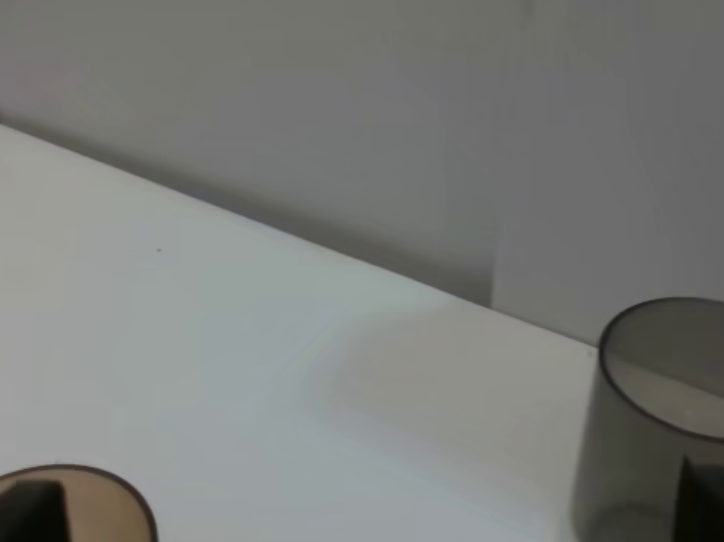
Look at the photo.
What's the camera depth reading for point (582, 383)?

18 inches

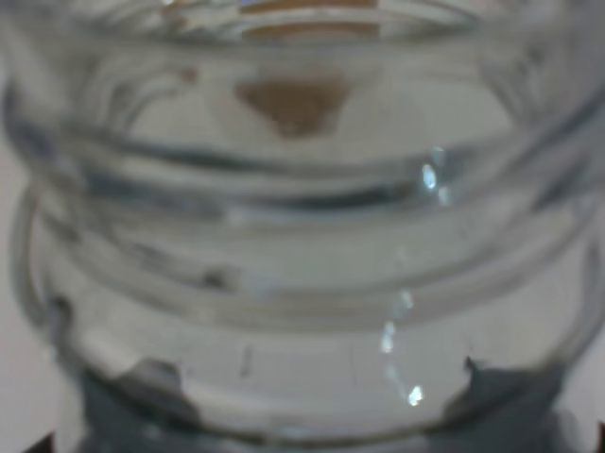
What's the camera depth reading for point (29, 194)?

10 inches

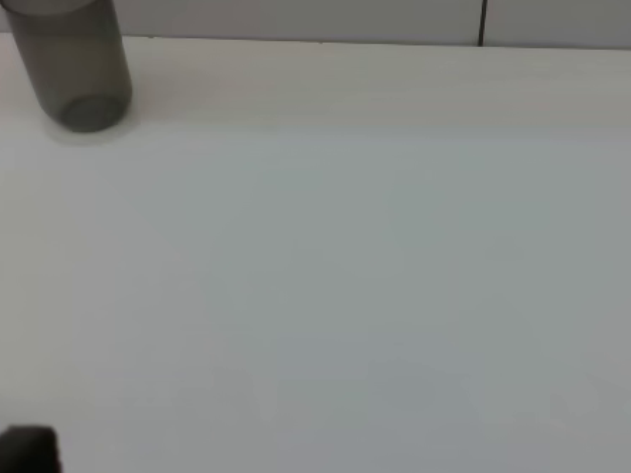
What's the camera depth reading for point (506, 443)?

17 inches

